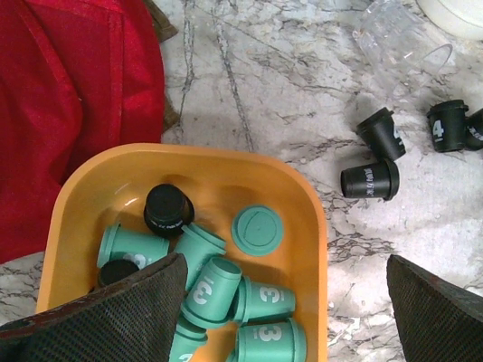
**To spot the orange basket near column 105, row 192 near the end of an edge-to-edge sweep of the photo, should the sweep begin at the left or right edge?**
Right.

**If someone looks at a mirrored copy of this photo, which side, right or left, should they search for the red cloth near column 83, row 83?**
Right.

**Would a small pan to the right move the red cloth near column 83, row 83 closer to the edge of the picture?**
Yes.

